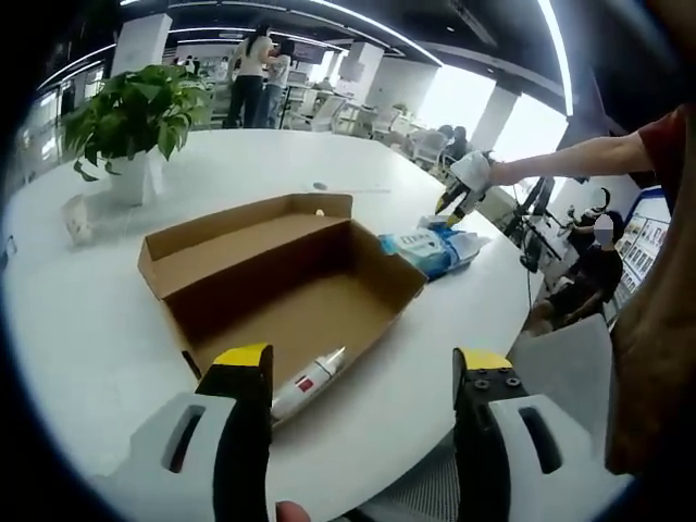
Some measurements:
Operator: What is the depth value of the open shoe box located at column 277, row 277?
Robot: 11.8 in
Operator: what depth is the white tube located at column 308, row 383 at
Robot: 8.4 in
Operator: What distance separates pixel column 398, row 96 from the camera?
Robot: 203.4 in
Operator: From the camera's viewpoint, is pixel column 415, row 410 closer in than pixel column 364, row 94?
Robot: Yep
Operator: Which is nearer to us in this shot, pixel column 295, row 148 or pixel column 336, row 274?
Robot: Pixel column 336, row 274
Operator: How far does the camera sit from pixel column 308, row 172?
Robot: 25.8 in
Operator: What depth does the camera see pixel column 347, row 174 at?
Robot: 28.7 in
